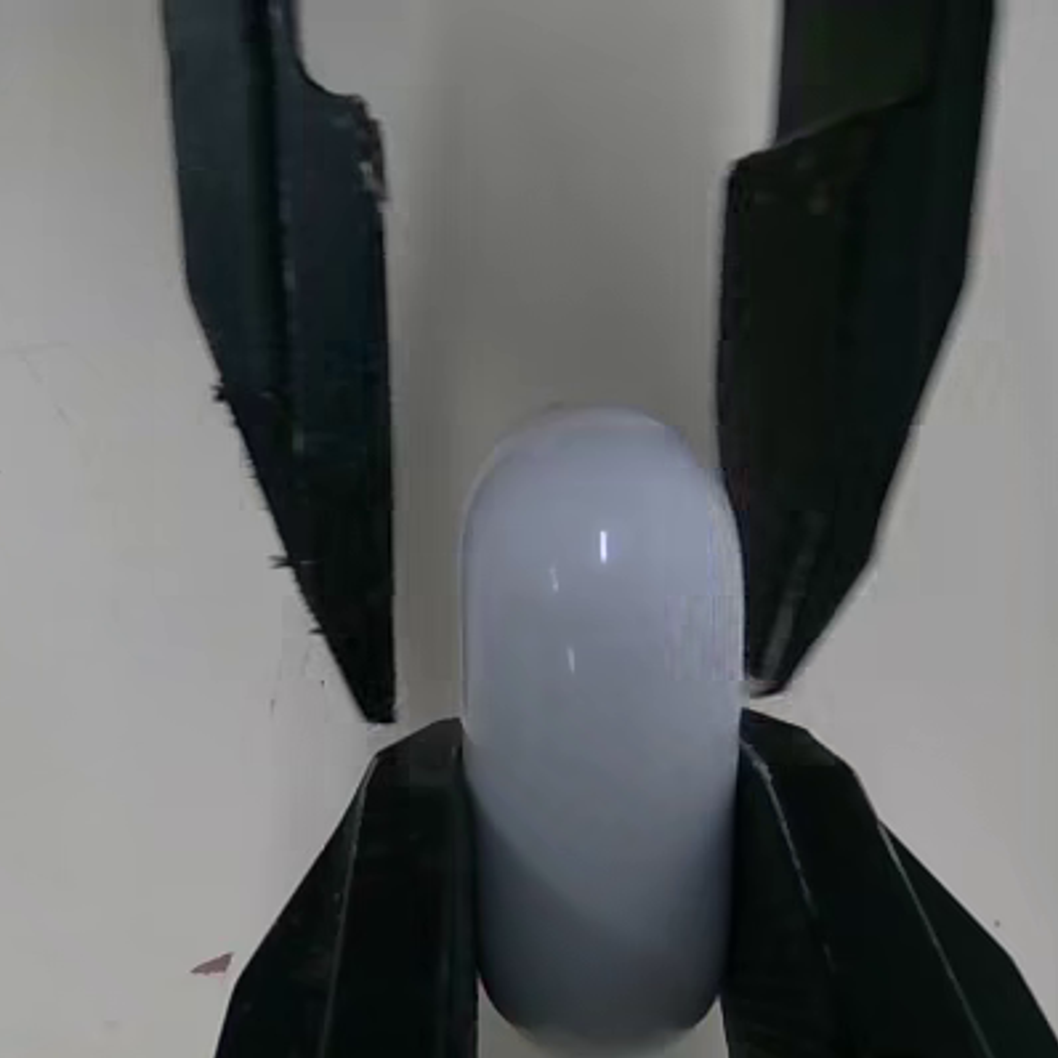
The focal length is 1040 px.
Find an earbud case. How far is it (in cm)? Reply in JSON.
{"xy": [602, 641], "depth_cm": 7.2}
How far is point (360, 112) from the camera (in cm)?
7.9
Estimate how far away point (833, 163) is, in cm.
8.3
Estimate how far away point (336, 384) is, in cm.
8.3
